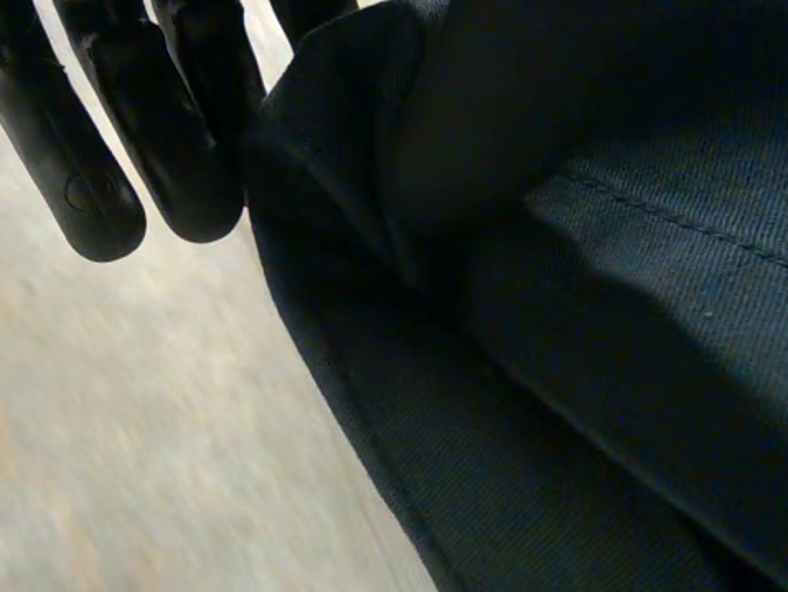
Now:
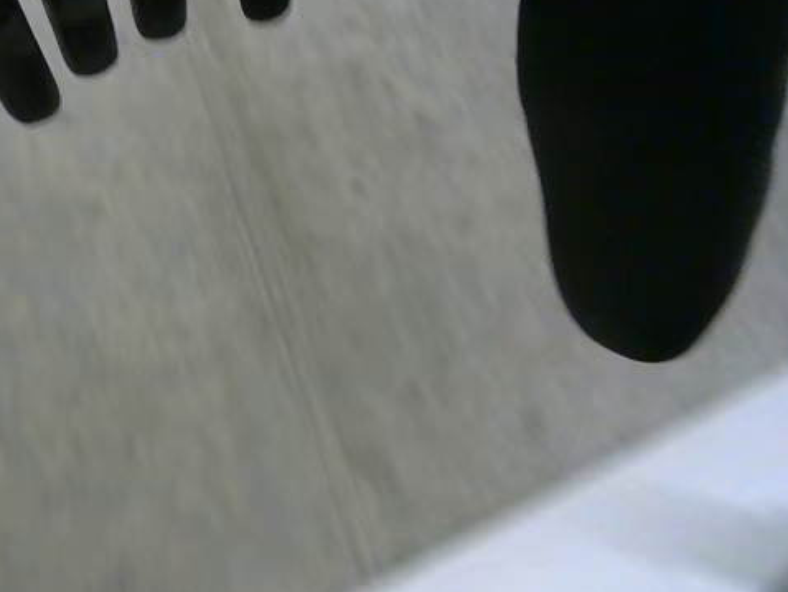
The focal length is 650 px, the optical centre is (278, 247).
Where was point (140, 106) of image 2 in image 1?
[274, 432]
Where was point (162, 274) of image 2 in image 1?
[306, 579]
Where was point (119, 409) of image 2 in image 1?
out of view
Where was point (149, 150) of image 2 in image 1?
[285, 470]
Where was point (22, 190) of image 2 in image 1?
[190, 519]
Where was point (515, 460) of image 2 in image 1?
out of view
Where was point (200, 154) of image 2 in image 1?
[326, 466]
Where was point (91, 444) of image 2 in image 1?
out of view
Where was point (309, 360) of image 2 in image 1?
out of view
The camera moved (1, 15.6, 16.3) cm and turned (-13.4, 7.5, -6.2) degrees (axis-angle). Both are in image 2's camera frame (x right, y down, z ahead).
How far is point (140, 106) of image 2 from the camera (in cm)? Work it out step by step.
In image 1: (274, 432)
Lens distortion: small
Corrected for the turn = (274, 432) rotated by (13.4, -7.5, 6.2) degrees = (178, 270)
Parallax in y = 270 - 106 = 164 px
Pixels from centre = 270 - 247 = 23 px
Depth = (focal length * move down - pixels from centre * move ahead) / parallax = (650 * 15.6 - 23 * 16.3) / 164 = (10140 - 374.9) / 164 = 9765.1 / 164 = 59.5 cm
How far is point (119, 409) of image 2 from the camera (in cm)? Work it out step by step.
In image 1: out of view, so can't triangulate
Depth ~ 54.7 cm
